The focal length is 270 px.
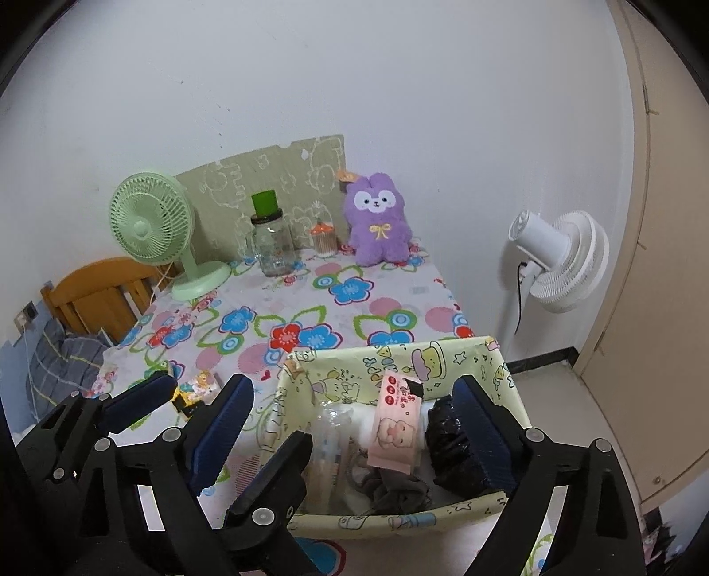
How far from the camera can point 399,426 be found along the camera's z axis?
0.207 metres

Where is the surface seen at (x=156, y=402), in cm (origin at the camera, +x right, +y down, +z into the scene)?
(-11.0, 5.6, 11.7)

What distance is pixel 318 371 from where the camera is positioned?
24.8 centimetres

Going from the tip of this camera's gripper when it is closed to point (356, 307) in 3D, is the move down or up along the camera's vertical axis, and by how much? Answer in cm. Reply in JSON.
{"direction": "up", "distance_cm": 3.0}

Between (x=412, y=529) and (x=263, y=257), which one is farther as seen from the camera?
(x=263, y=257)

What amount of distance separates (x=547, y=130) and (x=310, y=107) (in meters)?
0.647

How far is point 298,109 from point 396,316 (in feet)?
1.676

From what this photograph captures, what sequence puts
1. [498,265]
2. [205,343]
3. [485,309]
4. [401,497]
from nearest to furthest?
1. [401,497]
2. [205,343]
3. [498,265]
4. [485,309]

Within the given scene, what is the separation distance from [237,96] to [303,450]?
0.710m

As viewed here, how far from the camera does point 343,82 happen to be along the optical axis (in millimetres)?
470

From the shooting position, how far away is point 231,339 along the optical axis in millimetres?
425

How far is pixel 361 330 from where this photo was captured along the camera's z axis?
408 millimetres

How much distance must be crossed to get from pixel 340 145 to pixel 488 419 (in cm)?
63.8

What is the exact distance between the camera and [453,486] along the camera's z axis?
18.1 centimetres

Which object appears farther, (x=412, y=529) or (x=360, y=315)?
(x=360, y=315)

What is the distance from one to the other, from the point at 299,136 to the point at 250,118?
0.436ft

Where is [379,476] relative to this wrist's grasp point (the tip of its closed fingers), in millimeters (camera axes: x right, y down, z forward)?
(20, 99, 54)

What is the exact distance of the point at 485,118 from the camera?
0.510 m

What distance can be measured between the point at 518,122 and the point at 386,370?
2.386 ft

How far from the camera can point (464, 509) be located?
0.115 metres

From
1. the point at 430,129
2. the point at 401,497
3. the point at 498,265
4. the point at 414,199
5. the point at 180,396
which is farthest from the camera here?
the point at 498,265

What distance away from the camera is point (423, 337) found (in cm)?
37.8

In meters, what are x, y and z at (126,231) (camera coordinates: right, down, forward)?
(-0.467, -0.150, 0.407)

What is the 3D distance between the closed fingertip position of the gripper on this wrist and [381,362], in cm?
11.5

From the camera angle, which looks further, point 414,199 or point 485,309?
point 485,309

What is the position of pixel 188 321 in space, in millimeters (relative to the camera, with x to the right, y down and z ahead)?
(-336, 38, 486)

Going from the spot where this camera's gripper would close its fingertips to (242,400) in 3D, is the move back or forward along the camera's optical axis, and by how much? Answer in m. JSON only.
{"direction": "back", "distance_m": 0.031}
